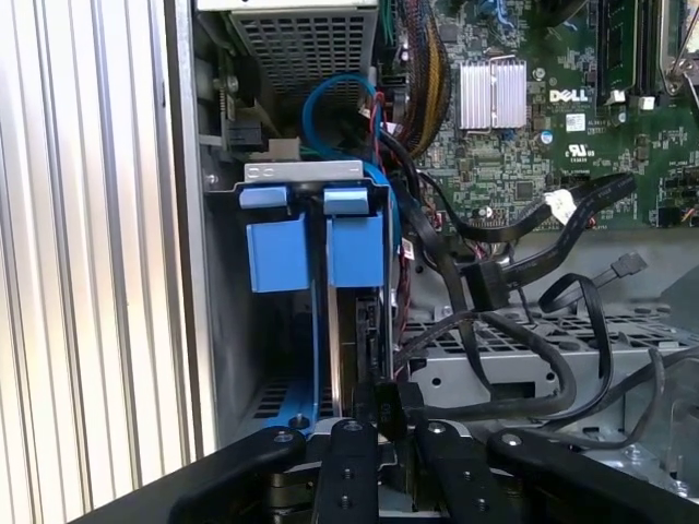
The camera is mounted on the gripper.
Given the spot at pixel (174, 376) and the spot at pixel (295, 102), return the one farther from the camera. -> spot at pixel (174, 376)
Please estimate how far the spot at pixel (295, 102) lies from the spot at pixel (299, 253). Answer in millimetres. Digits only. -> 125
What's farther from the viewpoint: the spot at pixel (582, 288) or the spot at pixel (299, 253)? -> spot at pixel (582, 288)
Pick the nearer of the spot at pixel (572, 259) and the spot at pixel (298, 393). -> spot at pixel (298, 393)
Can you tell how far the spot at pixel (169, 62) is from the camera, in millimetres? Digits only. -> 144
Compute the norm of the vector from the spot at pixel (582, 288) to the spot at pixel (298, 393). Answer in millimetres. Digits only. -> 168
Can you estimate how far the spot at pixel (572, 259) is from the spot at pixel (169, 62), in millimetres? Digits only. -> 284
